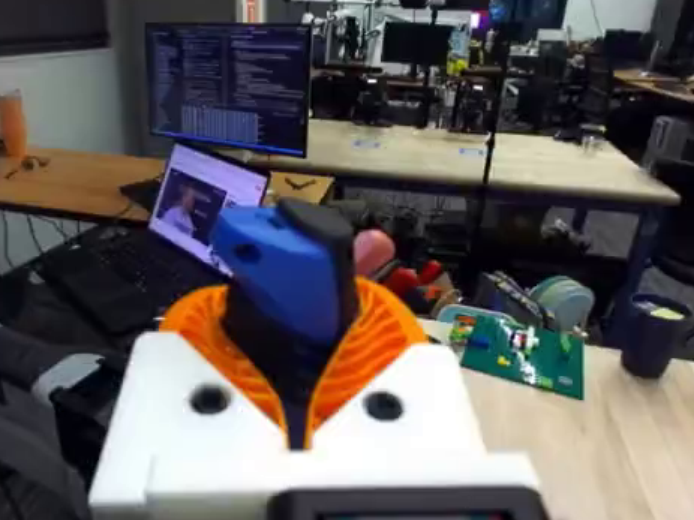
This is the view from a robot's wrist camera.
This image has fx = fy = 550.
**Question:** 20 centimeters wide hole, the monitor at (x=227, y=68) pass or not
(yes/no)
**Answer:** No.

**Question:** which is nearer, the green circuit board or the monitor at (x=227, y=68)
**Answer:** The green circuit board.

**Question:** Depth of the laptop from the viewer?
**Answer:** 101.5 centimeters.

